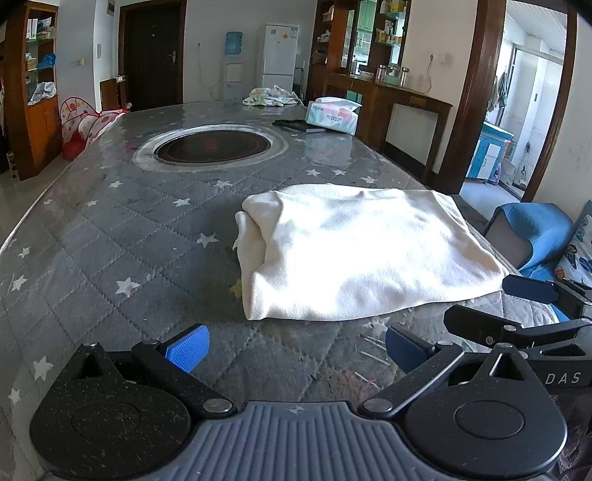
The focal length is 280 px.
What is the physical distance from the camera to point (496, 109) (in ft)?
7.894

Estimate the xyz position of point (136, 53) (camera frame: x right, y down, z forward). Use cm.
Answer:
(-251.3, -321.9, 278.7)

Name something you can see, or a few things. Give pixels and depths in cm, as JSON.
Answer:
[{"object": "folded white garment", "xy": [366, 252], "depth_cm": 24.3}, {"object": "crumpled cloth", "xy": [270, 96], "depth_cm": 87.7}, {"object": "tissue pack", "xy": [331, 117], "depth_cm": 60.1}, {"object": "grey star-patterned table", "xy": [111, 229], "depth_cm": 26.6}, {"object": "round inset burner", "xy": [211, 146], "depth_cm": 50.2}, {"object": "blue-covered chair", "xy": [533, 233], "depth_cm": 71.0}]

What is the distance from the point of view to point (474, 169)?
7.698ft

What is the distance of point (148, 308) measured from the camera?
0.644ft

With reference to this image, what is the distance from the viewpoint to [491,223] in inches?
33.97

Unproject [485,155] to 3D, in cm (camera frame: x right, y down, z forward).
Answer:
(197.8, -110.8, 224.5)

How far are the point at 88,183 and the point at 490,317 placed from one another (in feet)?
1.782

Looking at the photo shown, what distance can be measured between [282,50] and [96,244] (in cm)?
415.4

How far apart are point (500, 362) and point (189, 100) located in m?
4.738

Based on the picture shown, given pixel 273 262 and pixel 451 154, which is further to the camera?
pixel 451 154

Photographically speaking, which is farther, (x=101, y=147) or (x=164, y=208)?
(x=101, y=147)

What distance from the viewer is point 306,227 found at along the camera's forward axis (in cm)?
24.7

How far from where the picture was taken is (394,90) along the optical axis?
1501mm

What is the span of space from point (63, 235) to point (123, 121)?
705 millimetres

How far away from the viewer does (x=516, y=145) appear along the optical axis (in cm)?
261.1

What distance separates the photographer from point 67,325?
165mm

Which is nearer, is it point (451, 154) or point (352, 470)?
point (352, 470)
